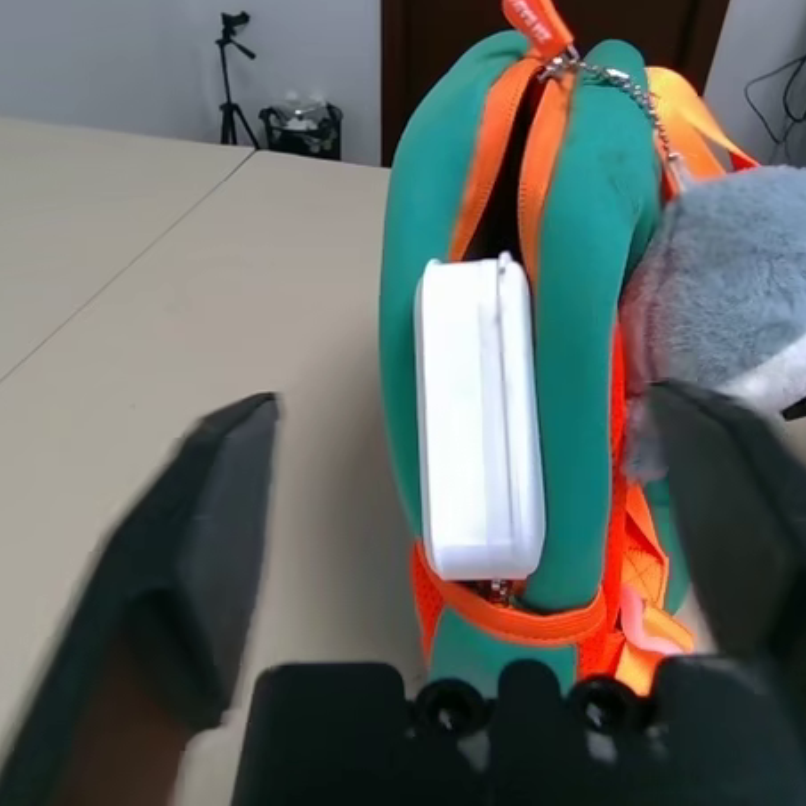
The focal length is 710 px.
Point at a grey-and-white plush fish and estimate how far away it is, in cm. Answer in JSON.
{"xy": [758, 283], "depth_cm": 19.1}
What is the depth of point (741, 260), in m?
0.20
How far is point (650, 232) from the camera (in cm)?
21.0
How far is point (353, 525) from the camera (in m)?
0.39
